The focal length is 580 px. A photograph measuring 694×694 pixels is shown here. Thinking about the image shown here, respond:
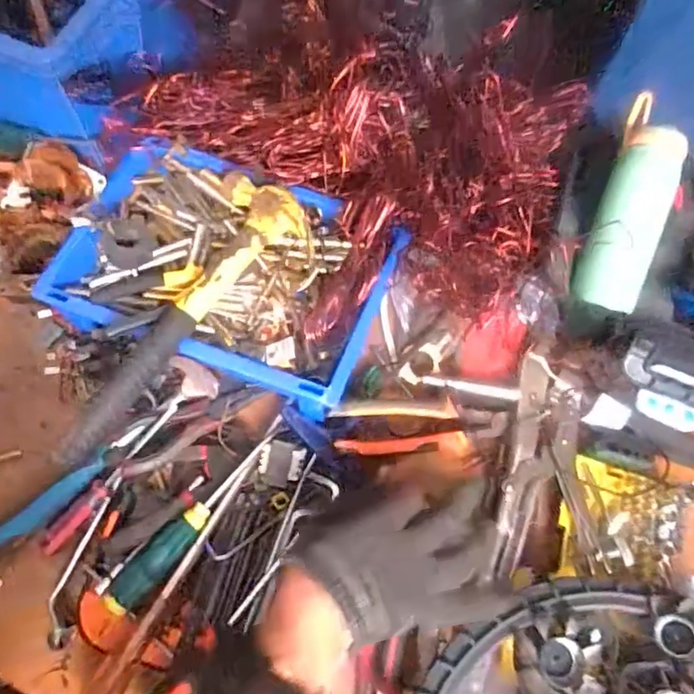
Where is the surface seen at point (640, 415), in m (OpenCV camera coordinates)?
(0.300, 0.070, 0.598)

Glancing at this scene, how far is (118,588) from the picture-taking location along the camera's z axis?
506 mm

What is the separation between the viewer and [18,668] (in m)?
0.51

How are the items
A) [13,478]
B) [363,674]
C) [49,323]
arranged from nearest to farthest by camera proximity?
[363,674], [13,478], [49,323]

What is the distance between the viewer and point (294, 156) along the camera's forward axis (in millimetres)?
601

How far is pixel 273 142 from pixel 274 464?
1.077 feet

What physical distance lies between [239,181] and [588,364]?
0.39 m

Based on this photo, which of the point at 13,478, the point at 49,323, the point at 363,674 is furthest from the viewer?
the point at 49,323

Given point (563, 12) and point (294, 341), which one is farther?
point (563, 12)

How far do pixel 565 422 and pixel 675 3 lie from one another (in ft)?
1.38

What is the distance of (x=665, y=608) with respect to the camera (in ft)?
1.60

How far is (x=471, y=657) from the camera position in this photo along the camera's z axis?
0.48 meters

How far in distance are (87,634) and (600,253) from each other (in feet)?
1.95

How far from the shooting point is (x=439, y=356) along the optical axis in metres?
0.61

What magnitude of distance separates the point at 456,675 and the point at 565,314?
1.149 feet

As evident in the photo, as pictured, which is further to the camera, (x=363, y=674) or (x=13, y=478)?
(x=13, y=478)

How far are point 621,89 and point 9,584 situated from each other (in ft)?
2.60

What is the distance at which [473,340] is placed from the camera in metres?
0.61

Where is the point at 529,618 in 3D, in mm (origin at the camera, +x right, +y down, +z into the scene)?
(152, 226, 483)

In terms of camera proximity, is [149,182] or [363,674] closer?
[363,674]

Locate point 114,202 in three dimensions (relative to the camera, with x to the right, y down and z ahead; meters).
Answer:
(-0.244, -0.152, 0.615)

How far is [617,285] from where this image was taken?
1.959 ft

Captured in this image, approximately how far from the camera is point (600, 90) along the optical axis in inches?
25.49
